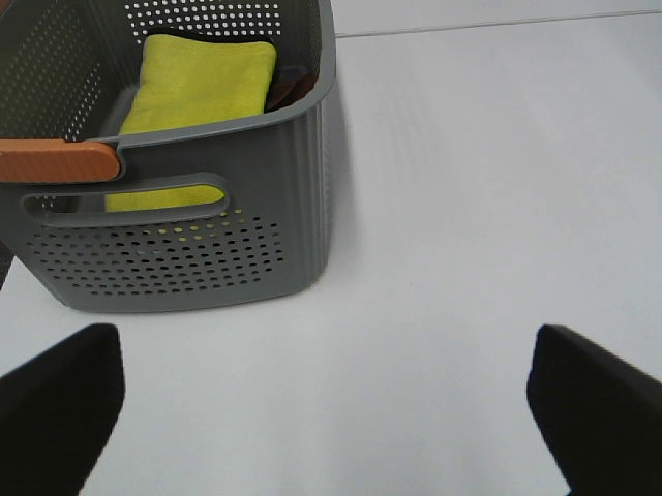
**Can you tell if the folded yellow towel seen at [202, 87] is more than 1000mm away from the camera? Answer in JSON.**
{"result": false}

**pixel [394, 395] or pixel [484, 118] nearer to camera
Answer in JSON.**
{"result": "pixel [394, 395]"}

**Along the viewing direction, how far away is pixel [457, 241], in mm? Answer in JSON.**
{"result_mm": 444}

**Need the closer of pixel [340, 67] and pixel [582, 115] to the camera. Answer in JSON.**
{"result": "pixel [582, 115]"}

